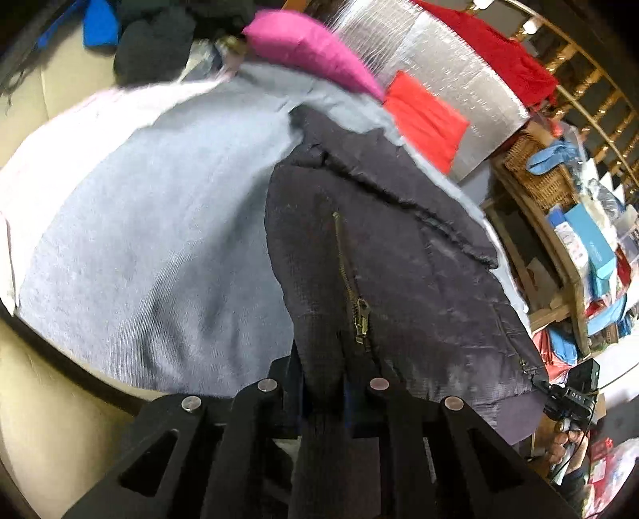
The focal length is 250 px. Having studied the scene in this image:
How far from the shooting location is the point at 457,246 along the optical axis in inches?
15.02

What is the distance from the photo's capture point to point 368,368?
0.293 feet

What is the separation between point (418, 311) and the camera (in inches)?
9.68

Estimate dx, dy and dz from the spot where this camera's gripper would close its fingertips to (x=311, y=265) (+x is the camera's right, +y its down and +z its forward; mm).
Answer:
(-4, -40, 36)

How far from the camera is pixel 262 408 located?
0.067 metres

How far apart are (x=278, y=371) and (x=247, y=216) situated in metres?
0.167

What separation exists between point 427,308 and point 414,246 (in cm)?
8.9

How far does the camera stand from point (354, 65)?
16.77 inches

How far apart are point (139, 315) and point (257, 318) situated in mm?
90

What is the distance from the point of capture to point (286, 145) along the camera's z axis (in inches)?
12.41

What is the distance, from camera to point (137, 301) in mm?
137

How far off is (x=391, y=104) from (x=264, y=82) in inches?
21.74

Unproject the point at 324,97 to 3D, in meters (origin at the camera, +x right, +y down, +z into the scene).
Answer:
(0.016, -0.424, 0.479)

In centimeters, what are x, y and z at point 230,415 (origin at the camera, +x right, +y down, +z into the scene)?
(-2.6, 4.2, 6.0)

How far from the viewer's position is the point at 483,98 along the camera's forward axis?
2.248 ft

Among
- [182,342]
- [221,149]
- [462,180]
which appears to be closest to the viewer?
[182,342]

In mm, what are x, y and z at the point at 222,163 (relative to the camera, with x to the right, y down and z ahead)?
(-106, -122, 237)

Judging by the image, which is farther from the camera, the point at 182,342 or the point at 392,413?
the point at 182,342

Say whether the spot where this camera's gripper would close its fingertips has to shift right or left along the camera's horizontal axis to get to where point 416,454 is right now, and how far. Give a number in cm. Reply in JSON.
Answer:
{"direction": "right", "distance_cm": 2.5}

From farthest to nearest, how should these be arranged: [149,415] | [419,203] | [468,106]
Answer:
[468,106], [419,203], [149,415]

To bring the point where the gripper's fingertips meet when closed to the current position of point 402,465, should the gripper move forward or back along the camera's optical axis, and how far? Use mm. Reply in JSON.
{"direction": "back", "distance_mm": 87}

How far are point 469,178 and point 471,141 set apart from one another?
0.731 feet

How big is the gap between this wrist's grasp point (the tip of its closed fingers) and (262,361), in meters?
0.060

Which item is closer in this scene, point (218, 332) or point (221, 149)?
point (218, 332)

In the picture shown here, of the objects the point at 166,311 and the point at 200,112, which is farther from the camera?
the point at 200,112

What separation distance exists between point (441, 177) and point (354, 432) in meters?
0.847

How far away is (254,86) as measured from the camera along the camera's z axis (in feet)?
1.414
